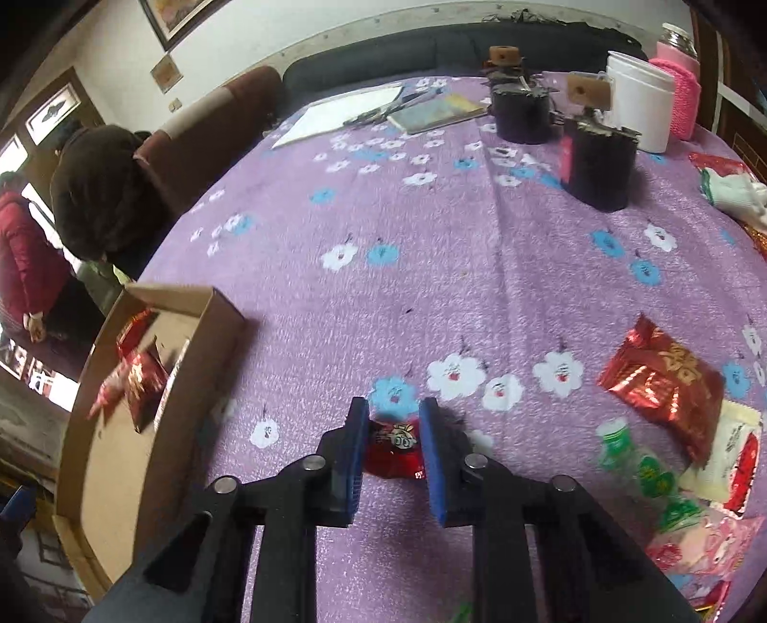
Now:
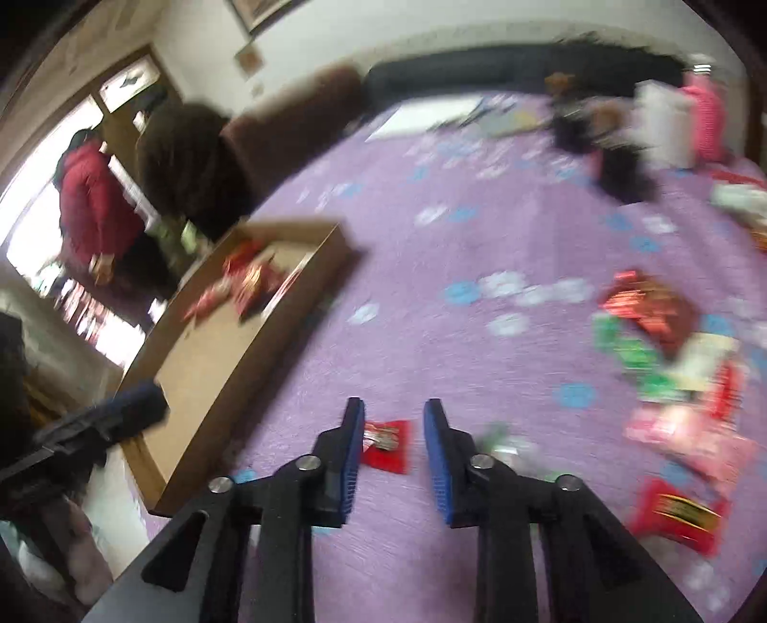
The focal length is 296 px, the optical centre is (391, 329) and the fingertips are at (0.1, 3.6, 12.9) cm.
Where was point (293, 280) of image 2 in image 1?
[172, 381]
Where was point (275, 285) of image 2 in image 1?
[162, 381]
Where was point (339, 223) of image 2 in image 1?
[214, 291]
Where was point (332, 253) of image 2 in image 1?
[217, 329]
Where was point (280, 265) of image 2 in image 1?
[166, 349]
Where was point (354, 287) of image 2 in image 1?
[248, 386]
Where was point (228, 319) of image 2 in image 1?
[129, 420]
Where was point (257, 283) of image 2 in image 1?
[141, 381]
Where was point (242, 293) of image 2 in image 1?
[131, 391]
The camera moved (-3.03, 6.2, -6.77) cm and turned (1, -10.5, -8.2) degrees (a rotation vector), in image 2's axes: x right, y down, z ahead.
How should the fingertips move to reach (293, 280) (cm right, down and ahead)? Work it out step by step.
Match in image 1: (172, 381)
Lens distortion: too large to triangulate
Depth ~ 21.9 cm
Right of the camera ~ -7.6 cm
Down from the camera ~ -3.8 cm
Offset = (right, down, depth) - fingertips = (-7.6, -3.8, 21.9) - (0.1, 3.6, 12.9) = (-7.7, -7.4, 9.0) cm
If I closed now, would that point be between the fingertips? no
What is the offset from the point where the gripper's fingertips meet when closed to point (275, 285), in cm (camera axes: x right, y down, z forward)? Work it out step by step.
Match in image 1: (162, 381)
Lens distortion: too large to triangulate
Depth ~ 26.1 cm
Right of the camera ~ -10.8 cm
Down from the camera ~ -4.2 cm
Offset = (right, down, depth) - fingertips = (-10.8, -4.2, 26.1) - (0.1, 3.6, 12.9) = (-10.9, -7.8, 13.2) cm
If I closed now, would that point be between the fingertips? no
